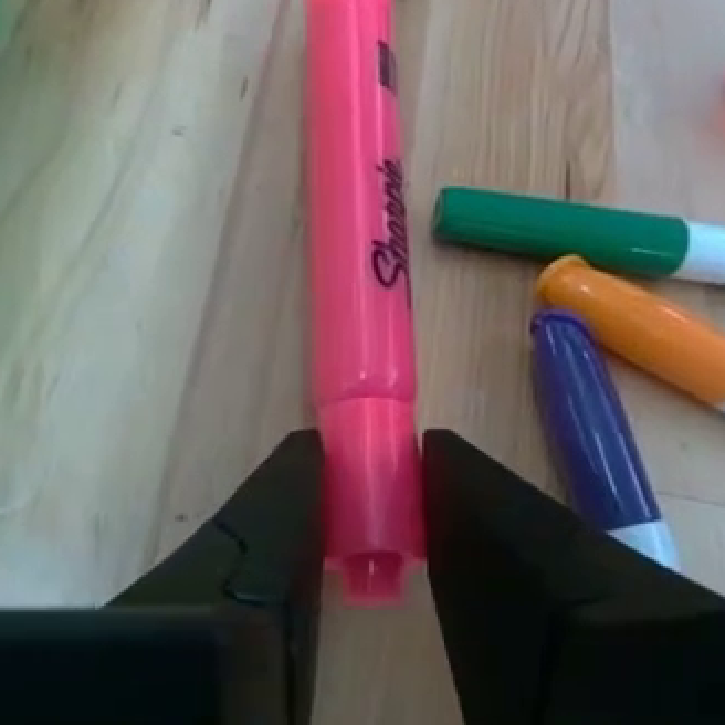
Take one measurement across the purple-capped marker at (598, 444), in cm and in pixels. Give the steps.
Actual size ~ 1.3 cm
Endpoints: (554, 461), (631, 432)
Size in the image = sqrt((631 - 554)**2 + (461 - 432)**2) = 82 px
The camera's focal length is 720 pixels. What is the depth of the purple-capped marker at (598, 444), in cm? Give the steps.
Distance from the camera = focal length * actual size / size in the image = 720 * 1.3 / 82 = 11.4 cm
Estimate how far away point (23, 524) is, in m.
0.111
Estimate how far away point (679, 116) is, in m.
0.160
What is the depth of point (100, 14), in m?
0.156
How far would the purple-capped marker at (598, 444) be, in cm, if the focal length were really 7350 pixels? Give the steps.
Distance from the camera = focal length * actual size / size in the image = 7350 * 1.3 / 82 = 116.5 cm
